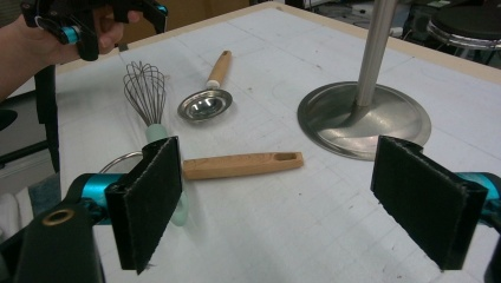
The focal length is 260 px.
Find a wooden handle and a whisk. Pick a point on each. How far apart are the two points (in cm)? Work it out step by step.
Wooden handle: pixel (256, 163), depth ~ 24.7 cm
Whisk: pixel (143, 79), depth ~ 44.1 cm
Gap across the image ~ 22.9 cm
Depth gap = 44.1 - 24.7 = 19.4 cm
Total distance = sqrt(gap across the image**2 + depth gap**2) = sqrt(22.9**2 + 19.4**2) = 30.0 cm
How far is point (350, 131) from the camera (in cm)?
27.9
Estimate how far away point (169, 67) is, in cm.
46.2
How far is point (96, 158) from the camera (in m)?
0.305
